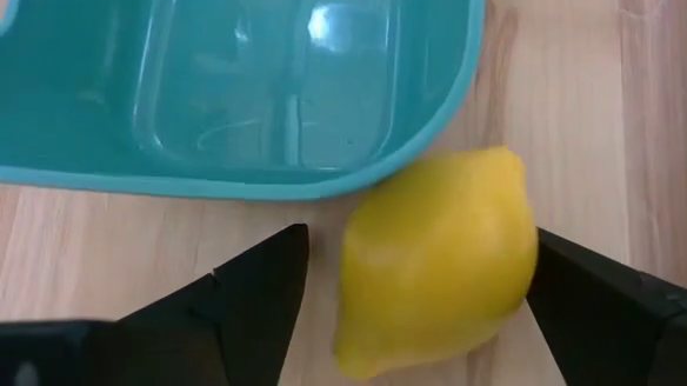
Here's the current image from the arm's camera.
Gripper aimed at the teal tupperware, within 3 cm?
No.
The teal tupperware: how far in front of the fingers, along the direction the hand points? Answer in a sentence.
In the pointing direction, the distance still to close between the jaws and the teal tupperware is 2.6 cm.
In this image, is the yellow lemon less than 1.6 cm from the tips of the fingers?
No.
